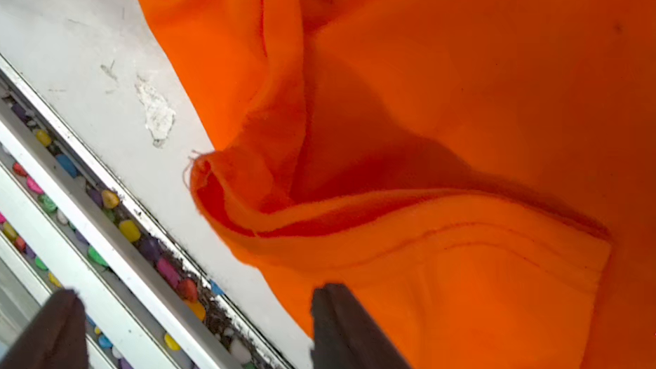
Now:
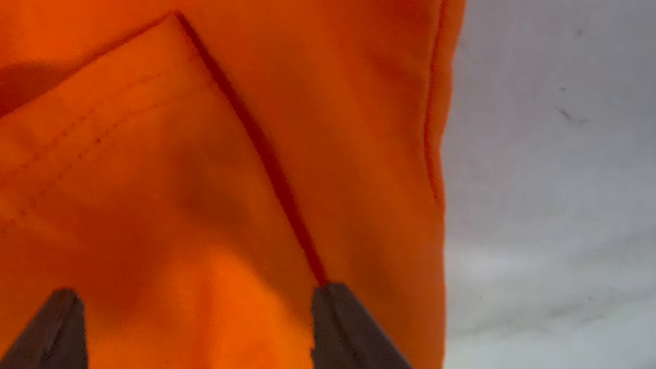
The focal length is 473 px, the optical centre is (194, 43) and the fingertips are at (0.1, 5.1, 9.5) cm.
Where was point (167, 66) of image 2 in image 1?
[568, 254]
